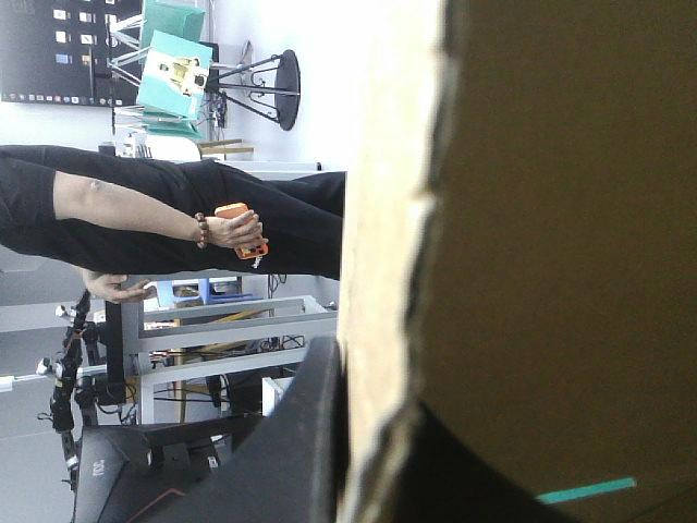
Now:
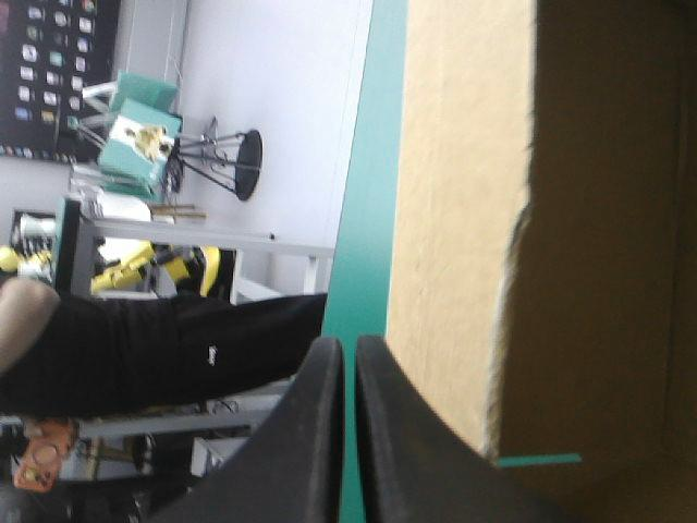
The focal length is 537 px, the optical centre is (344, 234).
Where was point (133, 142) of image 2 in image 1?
[167, 76]
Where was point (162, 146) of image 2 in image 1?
[197, 78]
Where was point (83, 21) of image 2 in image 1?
out of view
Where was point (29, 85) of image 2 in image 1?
[64, 27]
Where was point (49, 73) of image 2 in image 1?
[82, 13]
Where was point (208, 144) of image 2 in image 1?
[245, 72]
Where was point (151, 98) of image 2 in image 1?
[179, 26]
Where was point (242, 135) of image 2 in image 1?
[277, 58]
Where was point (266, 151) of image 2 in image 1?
[303, 74]
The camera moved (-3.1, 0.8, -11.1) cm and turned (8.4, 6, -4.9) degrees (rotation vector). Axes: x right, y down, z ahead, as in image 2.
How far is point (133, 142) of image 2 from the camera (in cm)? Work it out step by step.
Same point in image 1: (167, 76)
Lens distortion: small
With the camera's turn undone = (167, 76) rotated by (-8.4, -6, 4.9) degrees = (121, 137)
Shift in x = 121 − 133 = -12 px
Pixels from centre = 121 − 344 = -223 px
Depth = (focal length × move right − pixels from centre × move ahead) / shift = (537 × (-3.1) − (-223) × (-11.1)) / (-12) = (-1664.7 − 2475.3) / (-12) = -4140 / (-12) = 345.0 cm
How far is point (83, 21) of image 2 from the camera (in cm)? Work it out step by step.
Same point in image 1: out of view, so can't triangulate
Estimated depth ≈ 490.9 cm
